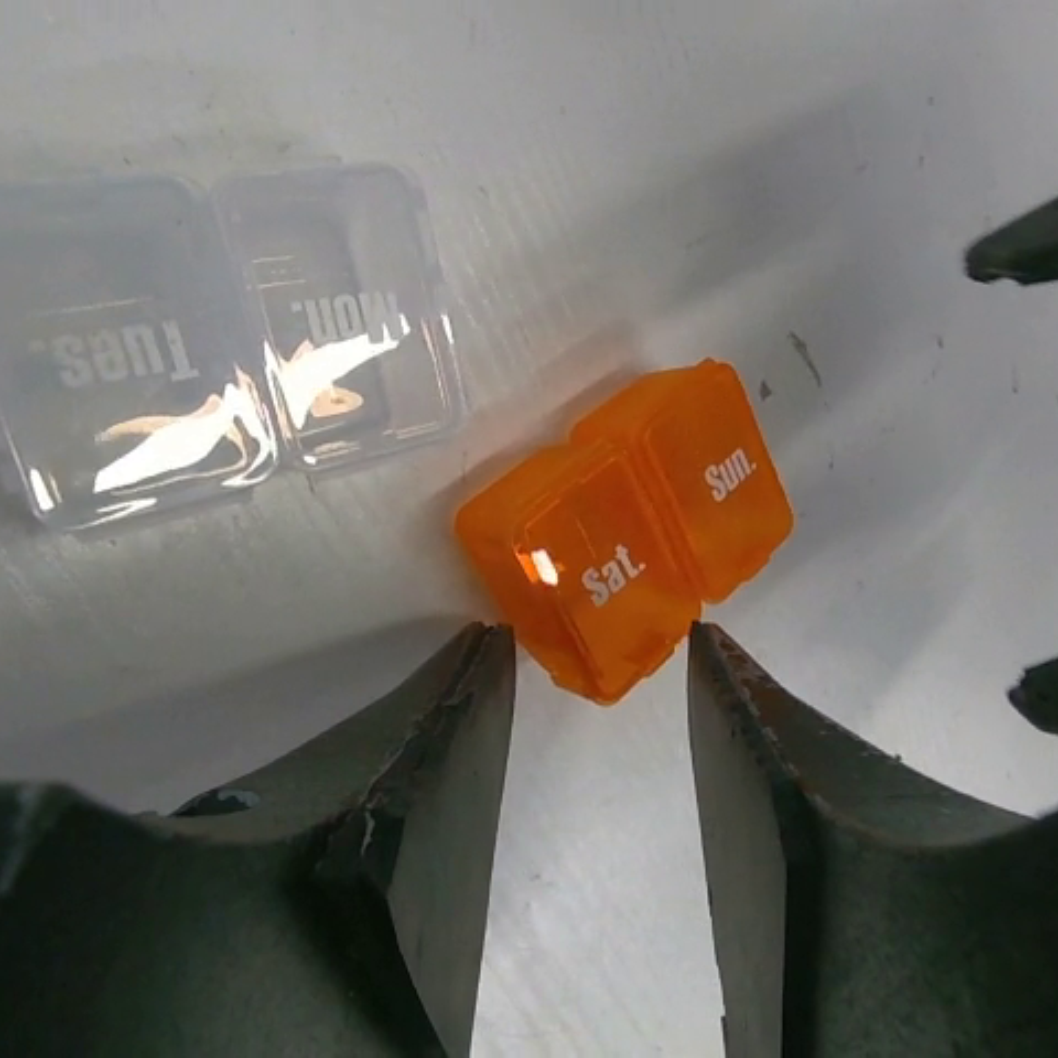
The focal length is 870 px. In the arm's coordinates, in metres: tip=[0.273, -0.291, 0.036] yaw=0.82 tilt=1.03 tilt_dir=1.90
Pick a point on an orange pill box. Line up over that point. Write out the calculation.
Orange pill box: pixel (602, 541)
Going straight down, the gripper lands at: (596, 642)
Error right in the image ≈ -0.004 m
Error up in the image ≈ 0.017 m
Image right, in the arm's axes = (cos(yaw), sin(yaw)) = (cos(0.82), sin(0.82)) = (0.682, 0.731)
Image up, in the arm's axes = (-sin(yaw), cos(yaw)) = (-0.731, 0.682)
Move = error right * image right + error up * image up = -0.004 * (0.682, 0.731) + 0.017 * (-0.731, 0.682) = (-0.015, 0.009) m
Target = tip + move = (0.273, -0.291) + (-0.015, 0.009) = (0.258, -0.282) m
Length of the move = sqrt((-0.015)^2 + 0.009^2) = 0.017 m
Lined up before the move (within 0.02 m)? 0.017 < 0.02, so yes
